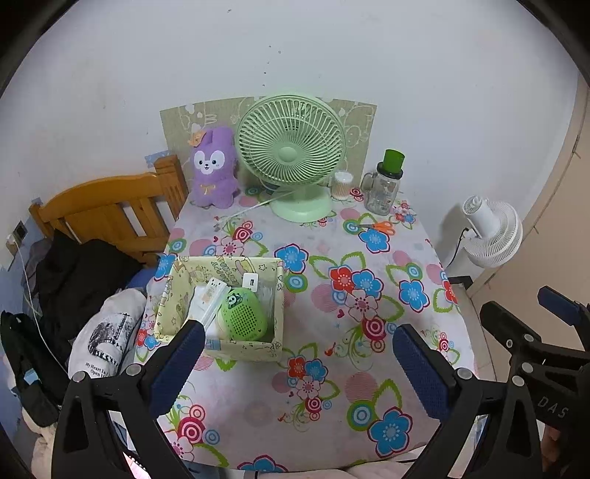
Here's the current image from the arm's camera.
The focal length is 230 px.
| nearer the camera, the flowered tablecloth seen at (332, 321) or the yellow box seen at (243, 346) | The yellow box. |
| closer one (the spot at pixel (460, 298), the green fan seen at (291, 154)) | The green fan seen at (291, 154). |
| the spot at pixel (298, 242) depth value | 0.542 m. |
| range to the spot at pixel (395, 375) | 0.348 m. |
